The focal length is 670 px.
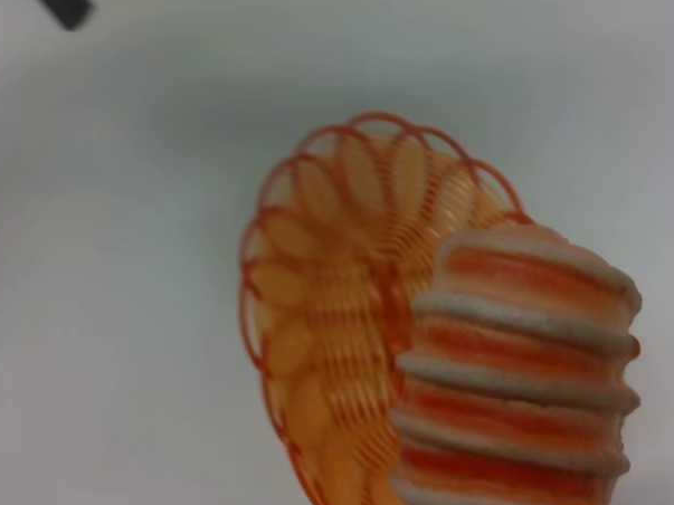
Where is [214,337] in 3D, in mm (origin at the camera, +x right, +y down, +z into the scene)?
(-57, 40, 316)

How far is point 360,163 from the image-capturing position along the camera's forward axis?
343mm

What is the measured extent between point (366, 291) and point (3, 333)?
166mm

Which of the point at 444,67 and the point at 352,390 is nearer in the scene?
the point at 352,390

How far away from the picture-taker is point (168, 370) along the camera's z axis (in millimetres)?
311

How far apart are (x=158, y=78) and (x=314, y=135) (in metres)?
0.089

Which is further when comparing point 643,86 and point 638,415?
point 643,86

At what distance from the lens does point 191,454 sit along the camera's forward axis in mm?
299

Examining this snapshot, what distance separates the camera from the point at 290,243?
12.67 inches

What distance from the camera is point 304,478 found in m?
0.266

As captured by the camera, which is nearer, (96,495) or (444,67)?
(96,495)

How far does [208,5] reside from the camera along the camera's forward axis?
0.376m

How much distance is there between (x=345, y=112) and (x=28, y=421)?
0.692 feet

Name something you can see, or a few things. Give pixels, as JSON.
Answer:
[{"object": "long bread", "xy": [522, 370]}, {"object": "orange wire basket", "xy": [343, 349]}]

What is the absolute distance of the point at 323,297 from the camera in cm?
31.9

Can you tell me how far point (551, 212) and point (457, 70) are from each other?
94 millimetres

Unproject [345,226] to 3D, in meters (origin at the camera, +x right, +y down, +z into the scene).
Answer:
(0.004, -0.013, 0.333)

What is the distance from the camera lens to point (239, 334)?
12.48 inches
